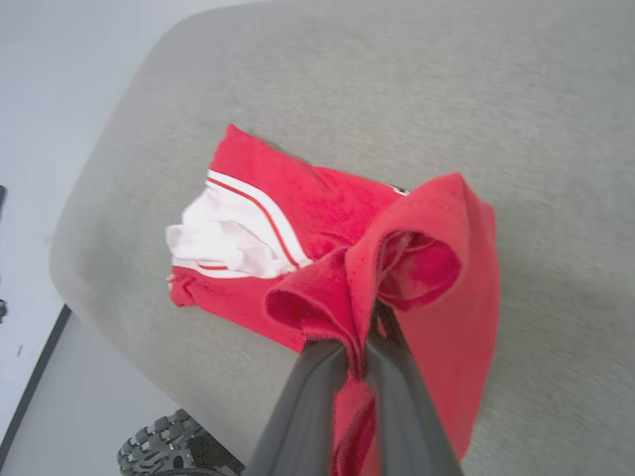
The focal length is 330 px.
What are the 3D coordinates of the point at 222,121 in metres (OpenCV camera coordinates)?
(-0.109, -0.135, 0.389)

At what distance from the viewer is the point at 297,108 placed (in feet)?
1.104

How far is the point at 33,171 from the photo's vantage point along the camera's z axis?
2.644 feet

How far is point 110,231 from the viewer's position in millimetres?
446

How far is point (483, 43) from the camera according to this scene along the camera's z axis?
0.875ft

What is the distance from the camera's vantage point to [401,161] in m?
0.258

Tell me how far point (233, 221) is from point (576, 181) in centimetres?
26.0

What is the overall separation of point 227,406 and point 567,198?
0.307 meters

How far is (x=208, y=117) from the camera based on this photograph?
407mm

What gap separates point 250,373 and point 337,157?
0.655 ft

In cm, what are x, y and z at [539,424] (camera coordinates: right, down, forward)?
(12.6, 10.7, 17.2)

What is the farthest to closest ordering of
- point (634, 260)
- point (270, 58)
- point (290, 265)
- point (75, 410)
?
1. point (75, 410)
2. point (270, 58)
3. point (290, 265)
4. point (634, 260)

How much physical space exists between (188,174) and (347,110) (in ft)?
0.647

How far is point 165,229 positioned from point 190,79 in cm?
22.5

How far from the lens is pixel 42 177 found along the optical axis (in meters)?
0.824

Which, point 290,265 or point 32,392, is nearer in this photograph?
point 290,265

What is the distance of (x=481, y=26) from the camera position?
277 millimetres

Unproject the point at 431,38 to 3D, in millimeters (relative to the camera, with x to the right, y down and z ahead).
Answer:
(107, -188, 296)

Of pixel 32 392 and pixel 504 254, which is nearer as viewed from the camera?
pixel 504 254

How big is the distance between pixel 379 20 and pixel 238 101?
0.180 meters

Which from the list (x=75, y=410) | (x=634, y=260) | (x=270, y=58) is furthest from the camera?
(x=75, y=410)

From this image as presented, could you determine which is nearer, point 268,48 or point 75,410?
point 268,48

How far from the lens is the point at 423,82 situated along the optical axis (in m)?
0.278
